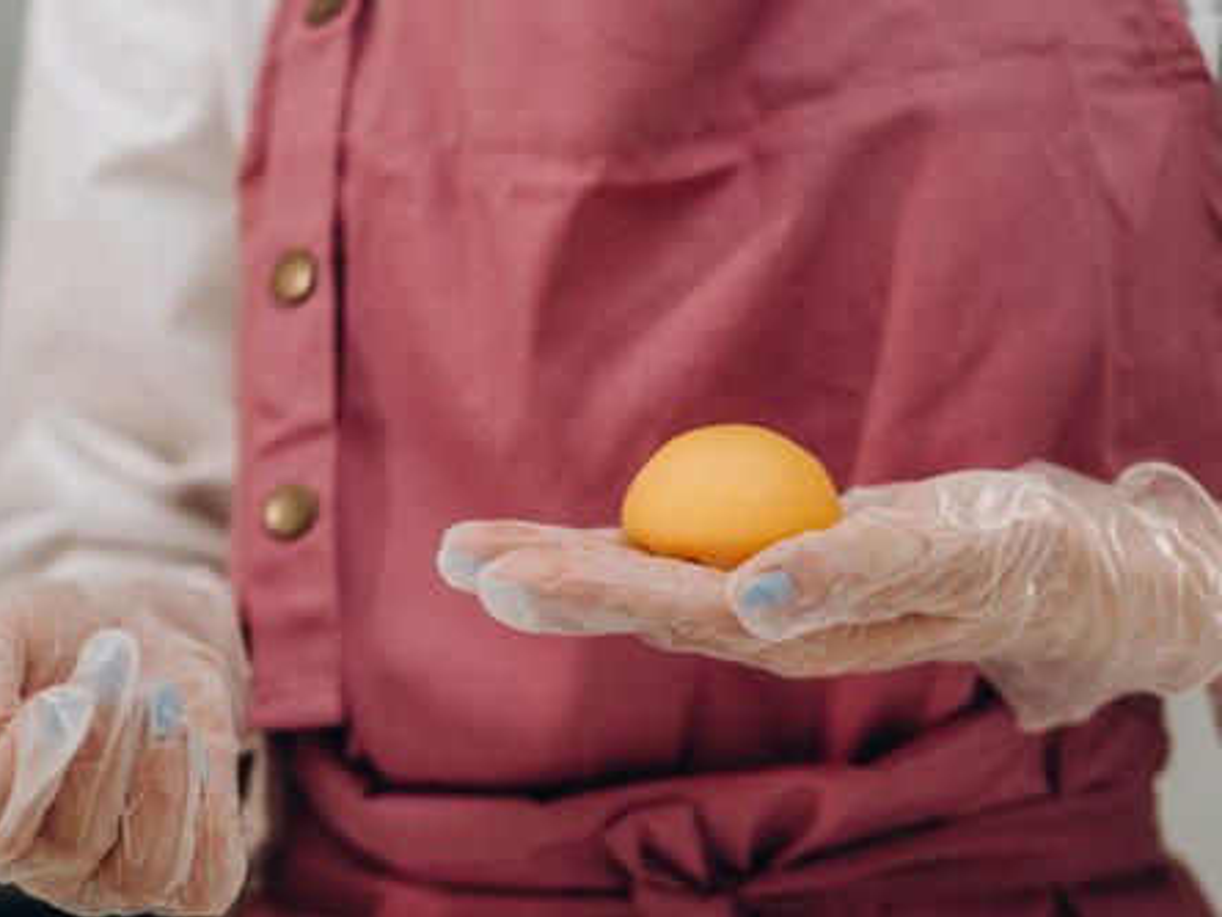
- the yellow mochi ball at pixel (727, 494) actual length: 5.7cm.
- camera range to the yellow mochi ball at pixel (727, 494): 66.0cm.
